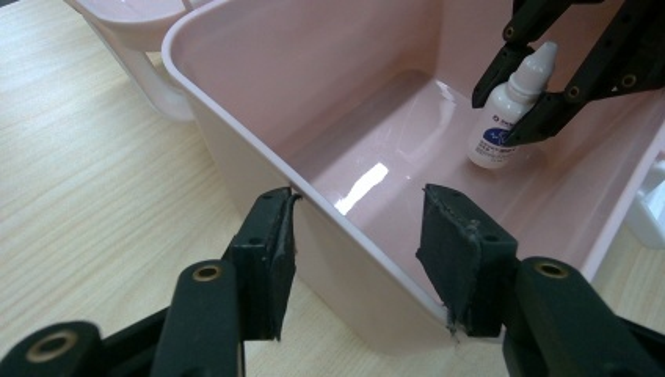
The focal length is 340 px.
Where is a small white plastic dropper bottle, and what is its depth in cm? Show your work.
Position in the image: (507, 107)
Endpoints: (482, 167), (534, 53)
Size in the image = √((534 − 482)² + (167 − 53)²) = 125 px
Physical size ≈ 7.9 cm
Distance from the camera = focal length × physical size ÷ size in the image = 340 × 7.9 ÷ 125 = 21.5 cm
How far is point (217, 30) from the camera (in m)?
0.156
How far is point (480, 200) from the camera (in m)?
0.247
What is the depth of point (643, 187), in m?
0.264
